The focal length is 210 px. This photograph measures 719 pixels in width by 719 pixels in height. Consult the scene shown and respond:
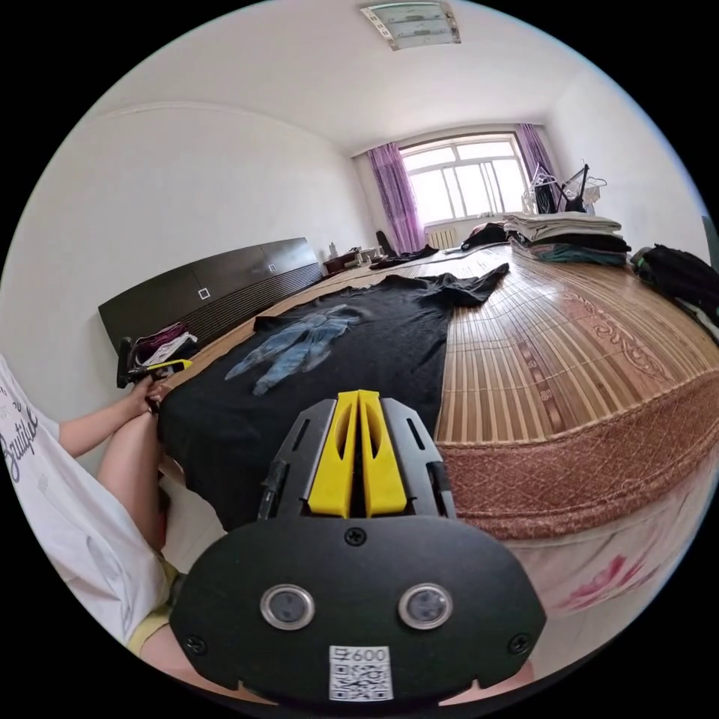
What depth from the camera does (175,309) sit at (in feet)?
4.117

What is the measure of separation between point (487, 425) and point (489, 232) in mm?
1536

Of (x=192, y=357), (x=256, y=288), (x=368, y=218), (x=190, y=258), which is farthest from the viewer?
(x=368, y=218)

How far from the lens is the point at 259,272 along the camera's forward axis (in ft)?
6.336

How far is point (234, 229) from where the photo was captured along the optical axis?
5.557ft

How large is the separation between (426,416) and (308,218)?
3343 millimetres

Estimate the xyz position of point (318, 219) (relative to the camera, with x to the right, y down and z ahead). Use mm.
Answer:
(-596, -2279, 2724)

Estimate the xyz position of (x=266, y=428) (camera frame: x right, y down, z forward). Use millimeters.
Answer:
(-126, 81, 268)

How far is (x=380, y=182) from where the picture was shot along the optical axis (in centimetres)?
344.7

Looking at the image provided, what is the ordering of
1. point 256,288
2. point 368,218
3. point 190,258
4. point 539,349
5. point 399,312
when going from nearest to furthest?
point 539,349, point 399,312, point 190,258, point 256,288, point 368,218

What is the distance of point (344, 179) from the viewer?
3.295 meters

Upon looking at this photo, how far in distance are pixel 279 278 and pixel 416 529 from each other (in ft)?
8.240

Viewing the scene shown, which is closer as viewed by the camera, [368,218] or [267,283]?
[267,283]

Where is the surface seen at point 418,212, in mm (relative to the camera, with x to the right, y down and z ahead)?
(1249, -3240, 3559)

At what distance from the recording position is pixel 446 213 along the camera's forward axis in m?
3.535

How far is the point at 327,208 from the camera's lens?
289.6cm

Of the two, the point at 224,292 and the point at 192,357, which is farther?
the point at 224,292

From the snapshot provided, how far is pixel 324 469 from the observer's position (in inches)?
2.74

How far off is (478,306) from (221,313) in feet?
6.250

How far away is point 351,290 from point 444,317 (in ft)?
2.225

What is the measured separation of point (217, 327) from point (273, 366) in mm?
1540

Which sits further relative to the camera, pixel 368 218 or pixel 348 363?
pixel 368 218

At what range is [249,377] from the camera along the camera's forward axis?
441 mm
